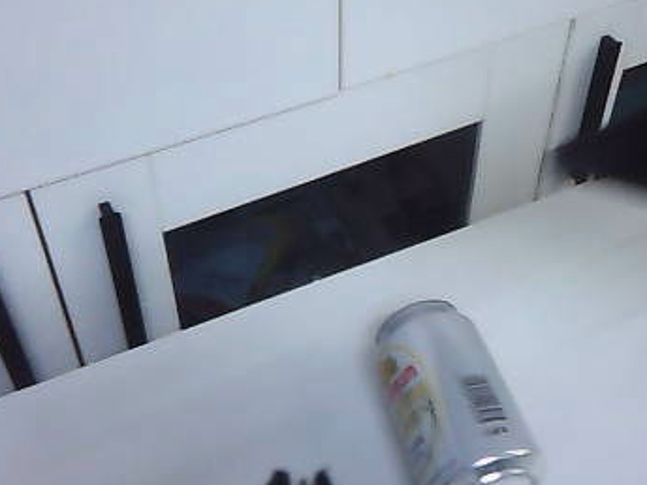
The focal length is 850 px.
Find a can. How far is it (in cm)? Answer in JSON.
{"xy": [469, 448], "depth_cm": 43.1}
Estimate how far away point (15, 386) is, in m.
0.553
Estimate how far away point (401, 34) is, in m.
0.557
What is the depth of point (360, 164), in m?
0.615
